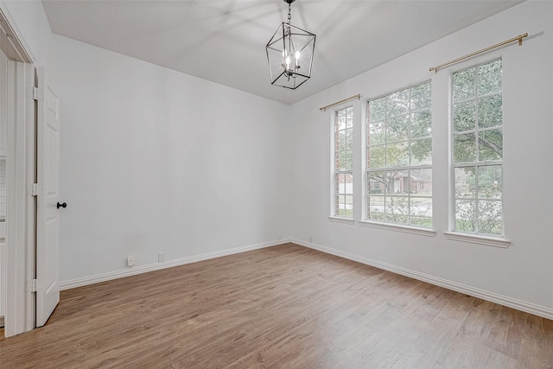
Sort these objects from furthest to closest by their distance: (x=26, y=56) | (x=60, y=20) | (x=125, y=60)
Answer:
1. (x=125, y=60)
2. (x=60, y=20)
3. (x=26, y=56)

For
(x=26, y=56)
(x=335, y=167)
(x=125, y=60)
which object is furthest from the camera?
(x=335, y=167)

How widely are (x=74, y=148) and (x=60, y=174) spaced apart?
345 mm

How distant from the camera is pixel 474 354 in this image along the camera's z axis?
1.71m

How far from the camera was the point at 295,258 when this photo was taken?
3.96 m

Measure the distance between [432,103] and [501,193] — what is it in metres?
1.31

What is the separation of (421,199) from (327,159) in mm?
1700

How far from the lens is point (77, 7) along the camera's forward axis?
93.7 inches

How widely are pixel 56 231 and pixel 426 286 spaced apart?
4147mm

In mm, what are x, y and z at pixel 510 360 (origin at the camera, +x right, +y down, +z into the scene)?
(1637, 1235, 1653)

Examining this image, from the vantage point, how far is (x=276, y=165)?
4.98 meters

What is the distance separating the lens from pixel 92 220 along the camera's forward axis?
9.77 feet

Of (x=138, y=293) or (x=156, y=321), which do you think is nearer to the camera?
(x=156, y=321)

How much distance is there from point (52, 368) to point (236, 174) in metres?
3.21

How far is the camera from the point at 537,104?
2.26 metres

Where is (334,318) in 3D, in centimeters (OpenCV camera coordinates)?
(54, 123, 218)

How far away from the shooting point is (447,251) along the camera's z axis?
2.84m

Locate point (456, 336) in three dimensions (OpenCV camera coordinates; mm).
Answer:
(1464, 1236, 1918)

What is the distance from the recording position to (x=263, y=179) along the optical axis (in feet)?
15.6

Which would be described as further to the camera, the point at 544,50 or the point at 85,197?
the point at 85,197

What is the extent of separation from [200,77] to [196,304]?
335 centimetres

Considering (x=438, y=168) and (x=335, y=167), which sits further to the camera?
(x=335, y=167)

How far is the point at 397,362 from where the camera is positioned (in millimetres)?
1634
